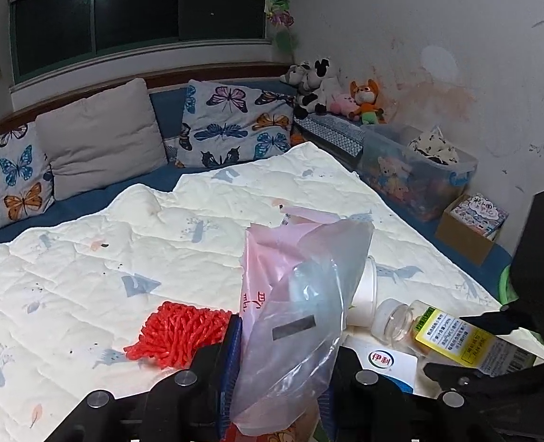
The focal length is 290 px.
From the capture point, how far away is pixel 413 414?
0.059 meters

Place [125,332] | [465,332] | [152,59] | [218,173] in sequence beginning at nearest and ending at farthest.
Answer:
[465,332] → [125,332] → [218,173] → [152,59]

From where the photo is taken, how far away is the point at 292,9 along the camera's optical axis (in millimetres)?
1707

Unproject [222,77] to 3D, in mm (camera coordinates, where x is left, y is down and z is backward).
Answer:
(309, -920, -1681)

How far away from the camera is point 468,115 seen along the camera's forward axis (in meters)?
0.923

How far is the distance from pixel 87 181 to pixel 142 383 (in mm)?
1277

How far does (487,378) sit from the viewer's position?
0.396ft

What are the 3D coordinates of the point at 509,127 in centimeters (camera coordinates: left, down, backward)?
(-86.8, -37.4, -77.1)

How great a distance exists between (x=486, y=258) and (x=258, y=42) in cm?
216.8

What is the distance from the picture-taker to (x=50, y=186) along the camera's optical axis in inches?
44.34

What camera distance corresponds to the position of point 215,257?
347 millimetres

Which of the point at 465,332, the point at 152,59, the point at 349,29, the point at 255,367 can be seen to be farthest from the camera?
the point at 152,59

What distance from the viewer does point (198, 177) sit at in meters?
0.490

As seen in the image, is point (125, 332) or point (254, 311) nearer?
point (254, 311)

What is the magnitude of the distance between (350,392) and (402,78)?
145.0cm

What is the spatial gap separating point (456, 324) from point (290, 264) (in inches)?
6.83

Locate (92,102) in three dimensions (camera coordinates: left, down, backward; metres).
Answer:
(0.850, -0.589, -1.124)

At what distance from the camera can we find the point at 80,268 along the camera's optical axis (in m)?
0.318

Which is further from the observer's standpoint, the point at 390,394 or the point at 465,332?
the point at 465,332

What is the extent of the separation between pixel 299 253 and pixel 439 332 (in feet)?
0.539

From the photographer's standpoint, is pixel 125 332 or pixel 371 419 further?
pixel 125 332

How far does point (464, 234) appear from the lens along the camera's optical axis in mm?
812

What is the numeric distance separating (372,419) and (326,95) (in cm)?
162.3
